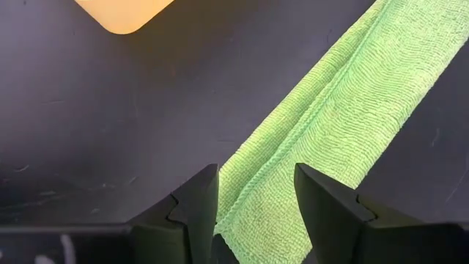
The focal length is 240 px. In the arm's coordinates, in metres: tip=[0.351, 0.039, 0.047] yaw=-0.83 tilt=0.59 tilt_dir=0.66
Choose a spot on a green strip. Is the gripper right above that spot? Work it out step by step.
Green strip: pixel (242, 219)
Where the gripper would land: (247, 181)
Error right in the picture ~ -0.004 m
Error up in the picture ~ -0.025 m
Picture right, in the arm's axes = (cos(yaw), sin(yaw)) = (cos(-0.83), sin(-0.83)) = (0.675, -0.738)
Picture up, in the arm's axes = (-sin(yaw), cos(yaw)) = (0.738, 0.675)
Move = error right * picture right + error up * picture up = -0.004 * (0.675, -0.738) + (-0.025) * (0.738, 0.675) = (-0.021, -0.014) m
Target = tip + move = (0.351, 0.039) + (-0.021, -0.014) = (0.330, 0.025) m
Distance to move = sqrt((-0.021)**2 + (-0.014)**2) = 0.025 m
Lined up (within 0.02 m)? 0.025 >= 0.02, so no
